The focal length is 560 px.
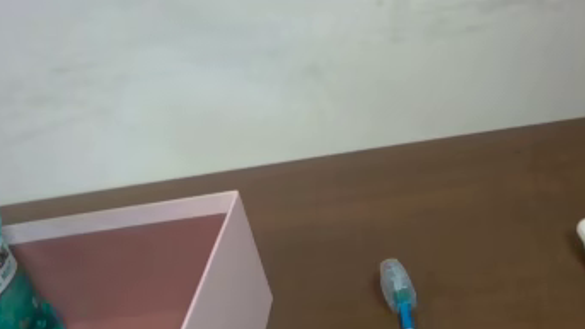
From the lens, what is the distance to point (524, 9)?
1.760 ft

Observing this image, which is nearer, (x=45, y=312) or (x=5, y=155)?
(x=45, y=312)

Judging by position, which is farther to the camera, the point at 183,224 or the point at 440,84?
the point at 440,84

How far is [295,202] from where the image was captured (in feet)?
1.797

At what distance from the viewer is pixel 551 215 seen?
0.421m

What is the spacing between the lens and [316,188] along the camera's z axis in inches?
22.25

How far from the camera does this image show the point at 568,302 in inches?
12.97

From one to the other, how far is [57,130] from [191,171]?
158 millimetres

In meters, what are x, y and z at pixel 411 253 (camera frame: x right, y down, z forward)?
(0.093, 0.069, 0.421)

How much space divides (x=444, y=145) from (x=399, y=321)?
280 mm

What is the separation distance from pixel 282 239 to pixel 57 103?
0.331 meters

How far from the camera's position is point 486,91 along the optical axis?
1.894 ft

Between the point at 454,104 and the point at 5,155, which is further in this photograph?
the point at 5,155

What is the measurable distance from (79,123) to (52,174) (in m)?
0.083

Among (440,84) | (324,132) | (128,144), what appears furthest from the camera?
(128,144)

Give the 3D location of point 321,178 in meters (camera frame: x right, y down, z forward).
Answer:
(0.032, 0.015, 0.584)

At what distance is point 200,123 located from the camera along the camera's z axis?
641 millimetres

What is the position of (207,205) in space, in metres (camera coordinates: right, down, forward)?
(-0.056, 0.028, 0.375)

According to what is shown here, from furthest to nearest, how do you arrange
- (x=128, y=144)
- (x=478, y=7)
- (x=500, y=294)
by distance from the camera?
1. (x=128, y=144)
2. (x=478, y=7)
3. (x=500, y=294)

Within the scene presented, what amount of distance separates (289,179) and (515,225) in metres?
0.254

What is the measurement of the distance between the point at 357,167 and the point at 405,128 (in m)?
0.074

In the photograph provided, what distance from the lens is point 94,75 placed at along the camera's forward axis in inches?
24.99

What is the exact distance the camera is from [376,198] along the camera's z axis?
1.695 feet
